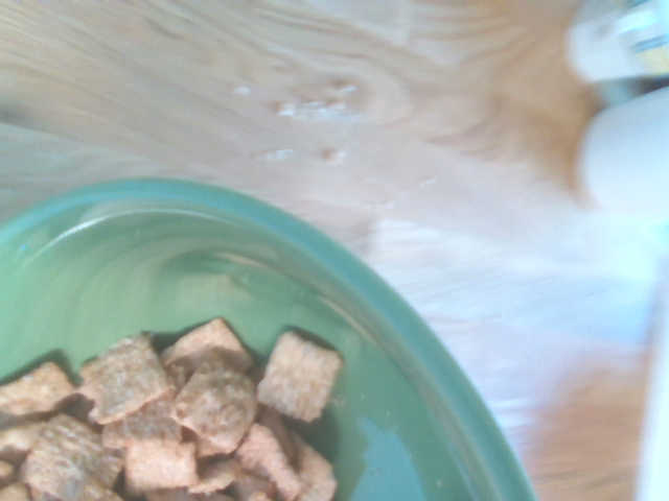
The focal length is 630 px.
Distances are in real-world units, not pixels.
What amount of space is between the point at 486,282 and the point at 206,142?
0.696ft

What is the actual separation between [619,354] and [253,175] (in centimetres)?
35.4

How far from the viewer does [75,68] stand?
0.267m

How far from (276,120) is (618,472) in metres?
0.403

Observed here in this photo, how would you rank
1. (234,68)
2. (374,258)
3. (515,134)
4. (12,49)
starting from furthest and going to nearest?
1. (515,134)
2. (374,258)
3. (234,68)
4. (12,49)

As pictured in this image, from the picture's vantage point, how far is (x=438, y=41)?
0.387 meters

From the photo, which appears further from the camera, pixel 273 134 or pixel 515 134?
pixel 515 134

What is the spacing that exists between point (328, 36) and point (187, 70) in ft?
0.279

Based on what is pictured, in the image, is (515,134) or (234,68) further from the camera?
(515,134)

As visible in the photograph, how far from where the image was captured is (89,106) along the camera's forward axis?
0.887 feet

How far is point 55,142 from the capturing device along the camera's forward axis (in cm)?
26.3

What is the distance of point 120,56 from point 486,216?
0.805 feet

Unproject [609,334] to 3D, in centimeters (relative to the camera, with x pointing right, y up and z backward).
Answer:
(21.6, -7.1, -50.4)

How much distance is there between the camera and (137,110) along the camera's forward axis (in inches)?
11.12

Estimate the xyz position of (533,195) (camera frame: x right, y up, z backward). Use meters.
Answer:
(0.137, 0.034, -0.444)

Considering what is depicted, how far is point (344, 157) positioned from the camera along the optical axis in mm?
348

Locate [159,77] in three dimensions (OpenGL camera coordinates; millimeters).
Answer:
(-80, 76, -288)

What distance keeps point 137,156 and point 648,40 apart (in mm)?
333

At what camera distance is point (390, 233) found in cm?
36.9

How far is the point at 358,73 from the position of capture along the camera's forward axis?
1.158 feet

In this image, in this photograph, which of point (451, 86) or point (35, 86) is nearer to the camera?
point (35, 86)

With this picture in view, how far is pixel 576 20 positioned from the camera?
0.460 metres

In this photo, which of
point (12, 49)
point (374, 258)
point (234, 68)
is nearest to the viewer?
point (12, 49)
